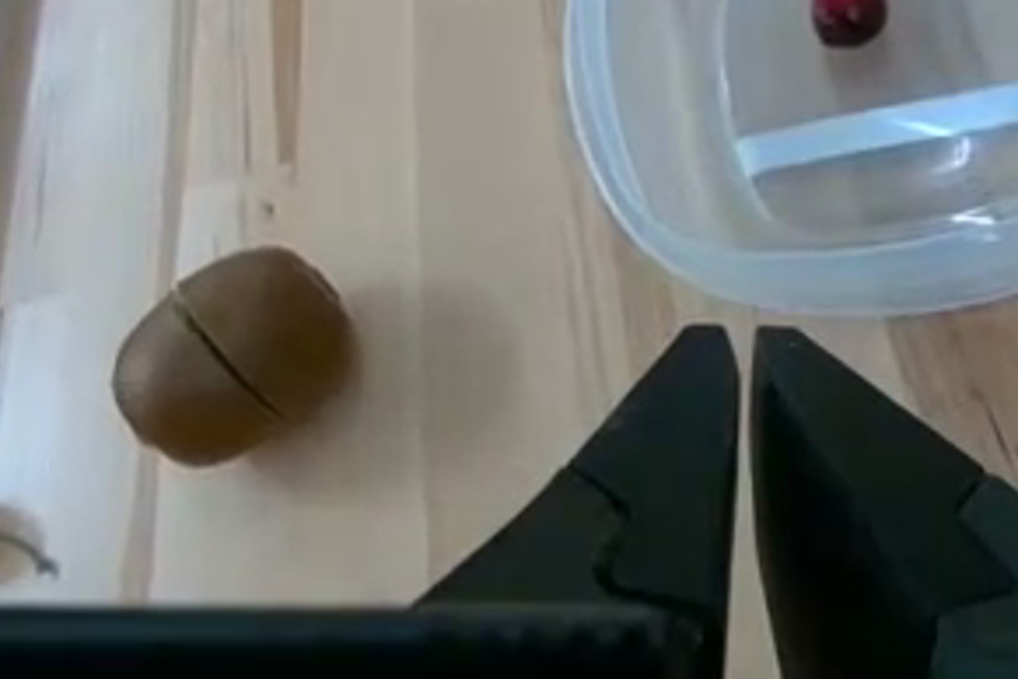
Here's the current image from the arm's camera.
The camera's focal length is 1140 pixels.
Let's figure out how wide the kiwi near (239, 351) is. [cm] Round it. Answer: 6 cm.
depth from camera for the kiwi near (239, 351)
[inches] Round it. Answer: 12 in.
